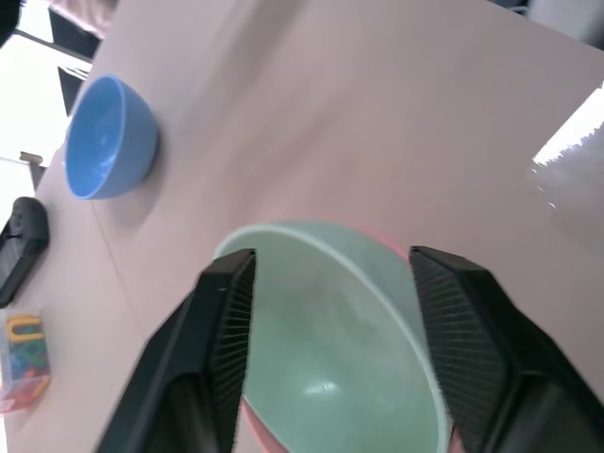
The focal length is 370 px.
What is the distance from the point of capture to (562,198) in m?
0.17

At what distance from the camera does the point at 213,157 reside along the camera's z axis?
339mm

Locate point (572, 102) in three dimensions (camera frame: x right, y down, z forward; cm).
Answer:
(12.6, -6.0, 17.3)

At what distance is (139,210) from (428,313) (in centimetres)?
39.2

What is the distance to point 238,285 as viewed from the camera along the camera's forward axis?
2.99 inches

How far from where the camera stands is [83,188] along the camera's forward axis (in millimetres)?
421

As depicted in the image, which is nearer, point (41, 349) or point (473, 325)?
point (473, 325)

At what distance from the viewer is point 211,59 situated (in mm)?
359

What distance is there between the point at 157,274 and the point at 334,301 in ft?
0.83

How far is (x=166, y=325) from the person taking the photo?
0.07 meters

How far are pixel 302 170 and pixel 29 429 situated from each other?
23.27 inches

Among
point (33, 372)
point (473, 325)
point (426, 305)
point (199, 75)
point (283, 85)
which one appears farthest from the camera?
point (33, 372)

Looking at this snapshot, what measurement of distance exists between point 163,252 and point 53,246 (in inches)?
12.34

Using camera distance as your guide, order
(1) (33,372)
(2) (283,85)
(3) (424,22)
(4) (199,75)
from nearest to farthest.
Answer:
(3) (424,22)
(2) (283,85)
(4) (199,75)
(1) (33,372)

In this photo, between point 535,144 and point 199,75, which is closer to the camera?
point 535,144

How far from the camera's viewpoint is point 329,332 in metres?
0.19

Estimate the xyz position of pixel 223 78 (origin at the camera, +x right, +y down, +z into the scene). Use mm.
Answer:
(-73, -140, 343)

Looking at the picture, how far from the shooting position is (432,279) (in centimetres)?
8.6

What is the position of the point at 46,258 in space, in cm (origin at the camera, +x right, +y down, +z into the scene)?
(-40.2, 4.5, 58.2)

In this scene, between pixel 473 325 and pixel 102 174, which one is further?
pixel 102 174

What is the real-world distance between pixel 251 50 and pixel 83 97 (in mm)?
216

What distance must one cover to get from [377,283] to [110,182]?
13.63 inches

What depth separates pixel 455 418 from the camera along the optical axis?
0.246 feet
